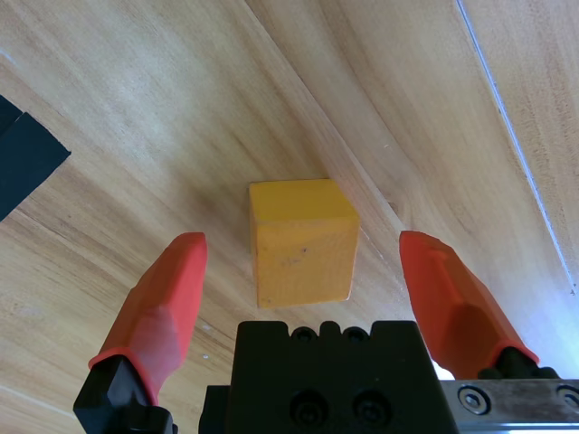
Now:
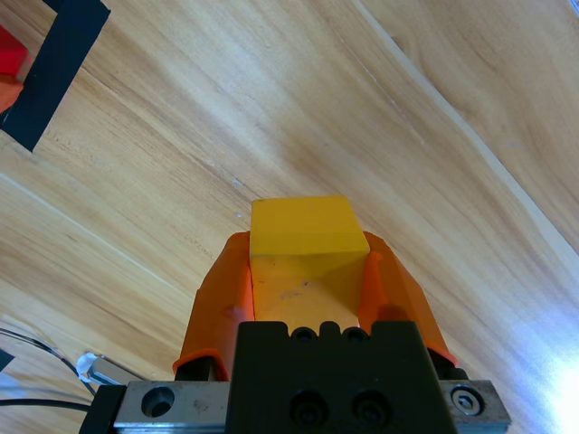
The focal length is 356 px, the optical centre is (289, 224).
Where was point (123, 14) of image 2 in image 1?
[89, 157]
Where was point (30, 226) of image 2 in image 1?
out of view
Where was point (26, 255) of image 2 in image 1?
out of view
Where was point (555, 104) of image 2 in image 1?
[508, 259]
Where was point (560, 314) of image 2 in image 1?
hidden
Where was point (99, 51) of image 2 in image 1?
[46, 193]
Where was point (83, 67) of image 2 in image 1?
[20, 209]
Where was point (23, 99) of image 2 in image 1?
out of view
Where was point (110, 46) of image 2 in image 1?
[64, 190]
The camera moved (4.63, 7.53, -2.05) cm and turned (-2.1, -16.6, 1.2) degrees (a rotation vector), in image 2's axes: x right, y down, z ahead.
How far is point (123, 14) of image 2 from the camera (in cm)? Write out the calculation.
Same point in image 1: (89, 157)
Lens distortion: small
Without the rotation = (89, 157) rotated by (2.1, 16.6, -1.2) degrees = (206, 154)
Shift in y = 154 - 14 = 140 px
Pixels from centre = 154 - 224 = -70 px
Depth = (focal length * move down - pixels from centre * move ahead) / shift = (356 * 7.53 - (-70) * (-2.05)) / 140 = (2680.68 - 143.5) / 140 = 2537.18 / 140 = 18.1 cm
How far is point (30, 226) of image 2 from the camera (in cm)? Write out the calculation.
Same point in image 1: out of view, so can't triangulate
Depth ≈ 24.5 cm
